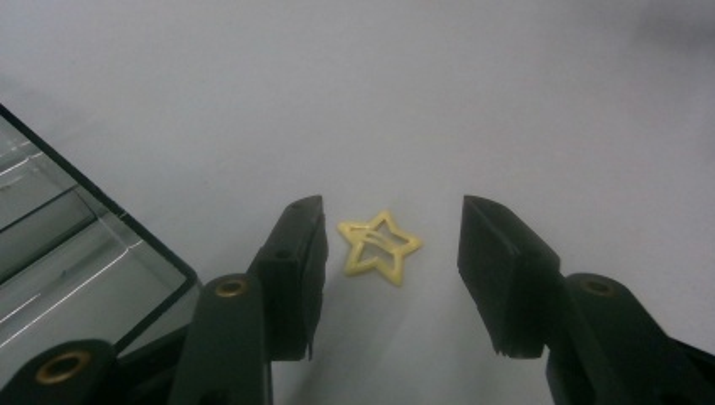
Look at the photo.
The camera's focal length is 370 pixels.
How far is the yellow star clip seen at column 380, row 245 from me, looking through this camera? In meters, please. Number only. 0.136
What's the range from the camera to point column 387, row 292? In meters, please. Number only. 0.127
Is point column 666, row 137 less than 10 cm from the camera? Nope
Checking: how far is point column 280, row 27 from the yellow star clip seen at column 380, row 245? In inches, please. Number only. 6.0
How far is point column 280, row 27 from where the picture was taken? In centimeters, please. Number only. 21.4
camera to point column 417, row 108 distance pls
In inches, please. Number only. 7.3
